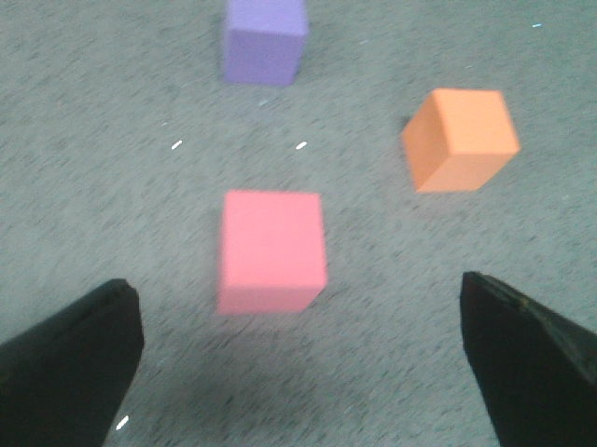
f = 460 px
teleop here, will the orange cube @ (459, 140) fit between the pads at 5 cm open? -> No
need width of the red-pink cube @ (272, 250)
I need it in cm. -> 6 cm
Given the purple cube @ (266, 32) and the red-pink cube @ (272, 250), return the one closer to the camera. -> The red-pink cube
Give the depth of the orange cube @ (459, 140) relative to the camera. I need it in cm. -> 34 cm
